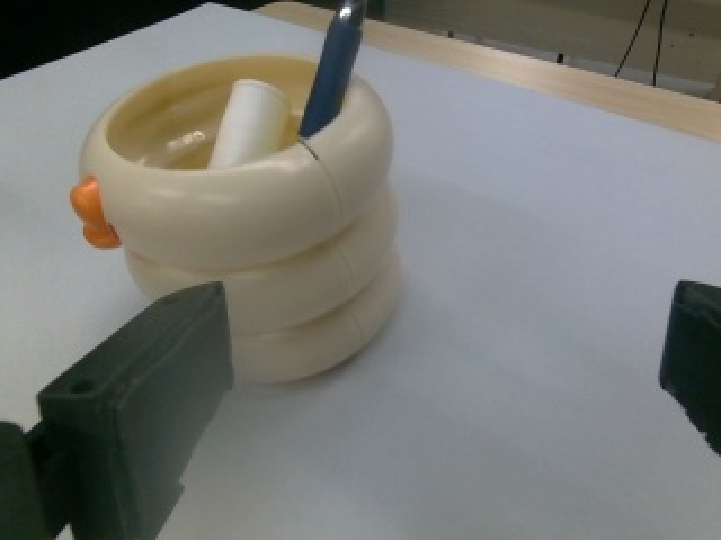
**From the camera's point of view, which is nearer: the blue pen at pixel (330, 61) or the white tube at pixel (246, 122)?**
The blue pen

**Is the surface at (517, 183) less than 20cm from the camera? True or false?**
False

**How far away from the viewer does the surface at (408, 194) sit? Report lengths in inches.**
Approximately 11.0in

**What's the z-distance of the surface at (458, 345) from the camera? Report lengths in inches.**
Approximately 8.0in

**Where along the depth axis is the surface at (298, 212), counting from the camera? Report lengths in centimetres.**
Approximately 14.1cm

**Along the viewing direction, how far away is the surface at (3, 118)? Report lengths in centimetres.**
Approximately 39.7cm

